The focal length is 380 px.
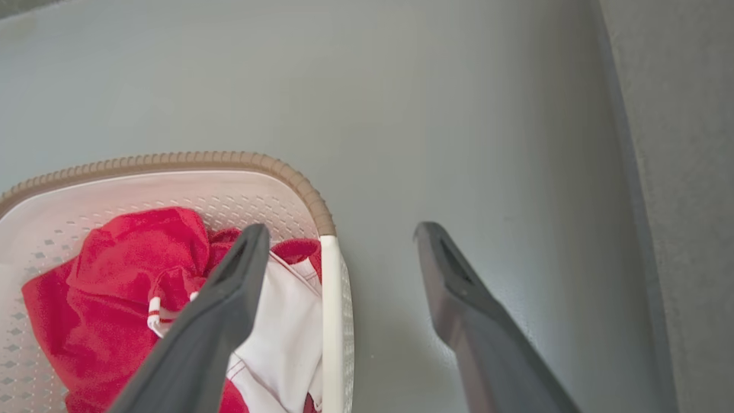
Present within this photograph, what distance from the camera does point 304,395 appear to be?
260 millimetres

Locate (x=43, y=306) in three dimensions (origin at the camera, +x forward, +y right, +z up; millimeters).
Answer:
(248, -237, -74)

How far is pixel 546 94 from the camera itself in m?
0.326

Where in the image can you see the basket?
[145, 161]

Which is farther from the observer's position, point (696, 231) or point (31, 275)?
point (31, 275)

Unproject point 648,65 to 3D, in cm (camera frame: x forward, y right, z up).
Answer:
(21.2, 15.0, 7.5)

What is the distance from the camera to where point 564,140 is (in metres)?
0.316

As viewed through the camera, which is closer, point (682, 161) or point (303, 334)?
point (682, 161)

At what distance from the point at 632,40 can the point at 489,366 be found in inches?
9.14

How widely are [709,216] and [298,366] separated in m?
0.241

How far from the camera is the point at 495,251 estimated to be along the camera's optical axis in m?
0.308

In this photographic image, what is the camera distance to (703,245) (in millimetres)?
179

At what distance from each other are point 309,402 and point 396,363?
7.3cm

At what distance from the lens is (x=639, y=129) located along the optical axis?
8.35 inches

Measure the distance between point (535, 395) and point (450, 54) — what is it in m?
0.327

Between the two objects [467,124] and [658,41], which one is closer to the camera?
[658,41]

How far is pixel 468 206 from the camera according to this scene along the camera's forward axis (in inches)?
12.45

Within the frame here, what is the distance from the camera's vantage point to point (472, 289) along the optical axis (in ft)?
0.279
